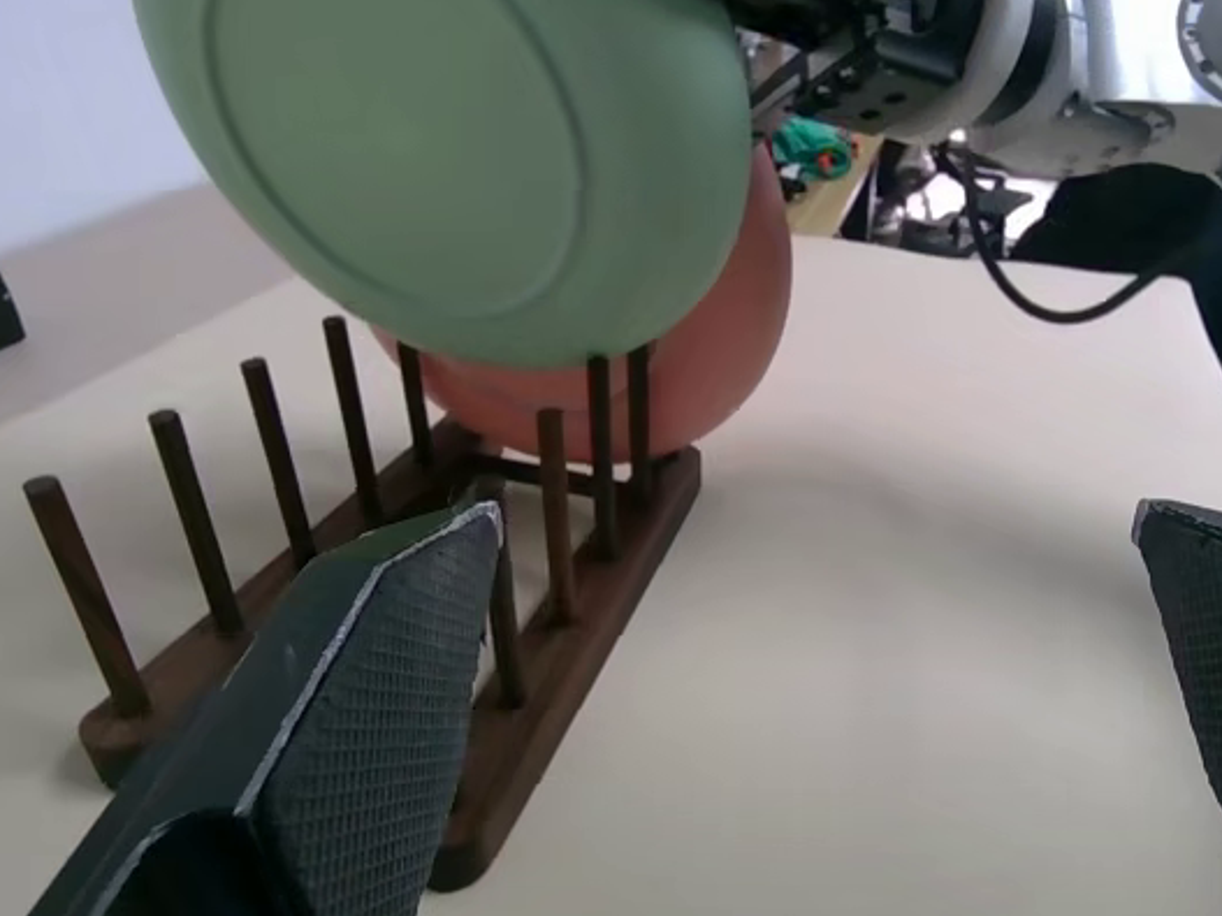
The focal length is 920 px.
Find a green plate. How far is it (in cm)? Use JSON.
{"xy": [469, 107], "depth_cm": 22.4}
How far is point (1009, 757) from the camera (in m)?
0.277
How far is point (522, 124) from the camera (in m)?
0.223
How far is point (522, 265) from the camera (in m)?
0.250
